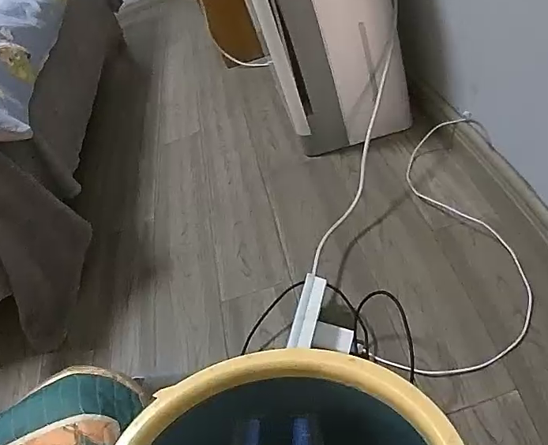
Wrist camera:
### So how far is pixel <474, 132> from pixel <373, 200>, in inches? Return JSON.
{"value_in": 8.6}

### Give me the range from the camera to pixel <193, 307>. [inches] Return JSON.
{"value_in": 30.4}

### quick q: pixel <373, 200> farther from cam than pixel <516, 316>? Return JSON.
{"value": true}

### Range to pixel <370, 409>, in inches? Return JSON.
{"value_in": 12.5}

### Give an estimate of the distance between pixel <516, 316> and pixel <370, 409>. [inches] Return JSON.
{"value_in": 14.8}

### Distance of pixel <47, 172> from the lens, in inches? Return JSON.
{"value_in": 35.3}

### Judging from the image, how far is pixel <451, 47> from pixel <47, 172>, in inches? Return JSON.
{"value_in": 30.8}

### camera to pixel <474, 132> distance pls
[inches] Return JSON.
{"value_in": 31.0}

